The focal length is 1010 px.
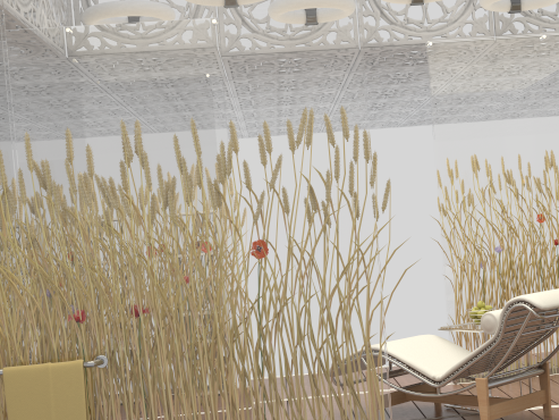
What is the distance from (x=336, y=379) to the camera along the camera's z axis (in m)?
3.78

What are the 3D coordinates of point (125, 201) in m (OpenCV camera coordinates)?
(-0.57, -0.03, 3.80)

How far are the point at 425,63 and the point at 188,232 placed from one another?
6.54 m

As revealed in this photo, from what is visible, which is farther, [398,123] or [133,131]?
[398,123]

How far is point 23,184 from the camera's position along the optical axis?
3.79m

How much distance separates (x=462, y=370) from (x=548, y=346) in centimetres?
203

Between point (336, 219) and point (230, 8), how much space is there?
0.87 meters

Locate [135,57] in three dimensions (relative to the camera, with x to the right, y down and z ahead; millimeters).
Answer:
(-525, -558, 3807)

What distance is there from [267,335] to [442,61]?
4305mm

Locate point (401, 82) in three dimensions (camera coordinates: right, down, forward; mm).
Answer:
(1360, -1412, 11157)

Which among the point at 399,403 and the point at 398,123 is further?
the point at 398,123

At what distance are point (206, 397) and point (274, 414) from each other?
26 cm

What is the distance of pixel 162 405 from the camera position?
378 cm

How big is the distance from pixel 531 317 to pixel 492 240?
187 cm

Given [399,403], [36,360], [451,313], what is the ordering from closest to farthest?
[36,360]
[399,403]
[451,313]

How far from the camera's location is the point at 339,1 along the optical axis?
12.5 ft

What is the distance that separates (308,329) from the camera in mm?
3787

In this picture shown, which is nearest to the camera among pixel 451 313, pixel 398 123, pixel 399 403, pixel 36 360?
pixel 36 360

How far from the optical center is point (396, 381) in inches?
316

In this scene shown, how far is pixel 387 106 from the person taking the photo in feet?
43.4

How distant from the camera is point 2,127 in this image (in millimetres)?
3800

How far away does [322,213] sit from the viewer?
150 inches

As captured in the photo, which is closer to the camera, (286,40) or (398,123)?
(286,40)
